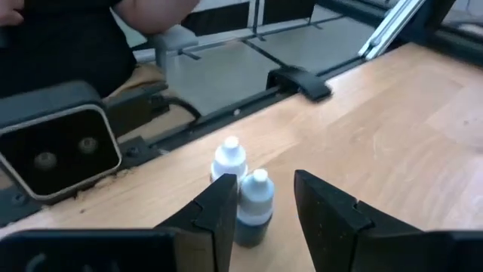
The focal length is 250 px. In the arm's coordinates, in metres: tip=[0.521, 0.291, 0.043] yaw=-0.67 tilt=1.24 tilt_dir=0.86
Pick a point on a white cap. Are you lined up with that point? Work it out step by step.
White cap: pixel (255, 208)
Going straight down, the gripper lands at: (255, 222)
Gap right in the image ≈ -0.005 m
Gap up in the image ≈ -0.014 m, ignoring height (the point only appears above the landing spot because of the viewpoint)
Image right, in the arm's axes = (cos(yaw), sin(yaw)) = (cos(-0.67), sin(-0.67)) = (0.784, -0.621)
Image up, in the arm's axes = (-sin(yaw), cos(yaw)) = (0.621, 0.784)
Move = gap right * image right + gap up * image up = -0.005 * (0.784, -0.621) + (-0.014) * (0.621, 0.784) = (-0.013, -0.008) m
Goal = tip + move = (0.521, 0.291) + (-0.013, -0.008) = (0.508, 0.283) m
Length of the move = sqrt((-0.013)^2 + (-0.008)^2) = 0.015 m
Lined up (within 0.02 m)? 0.015 < 0.02, so yes
